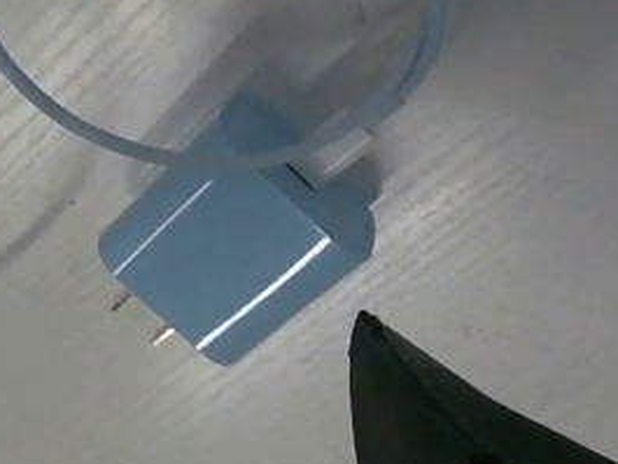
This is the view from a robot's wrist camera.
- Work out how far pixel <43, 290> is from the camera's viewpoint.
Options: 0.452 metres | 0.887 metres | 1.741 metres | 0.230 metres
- 0.230 metres
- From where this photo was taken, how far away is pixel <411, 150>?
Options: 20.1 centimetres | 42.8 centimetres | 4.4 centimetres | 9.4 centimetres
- 20.1 centimetres
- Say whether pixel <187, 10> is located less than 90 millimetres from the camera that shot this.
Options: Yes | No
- No
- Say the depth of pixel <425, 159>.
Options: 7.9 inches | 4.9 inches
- 7.9 inches
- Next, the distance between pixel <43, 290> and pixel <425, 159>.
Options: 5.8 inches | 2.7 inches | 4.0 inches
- 4.0 inches
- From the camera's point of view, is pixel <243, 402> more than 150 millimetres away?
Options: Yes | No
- Yes
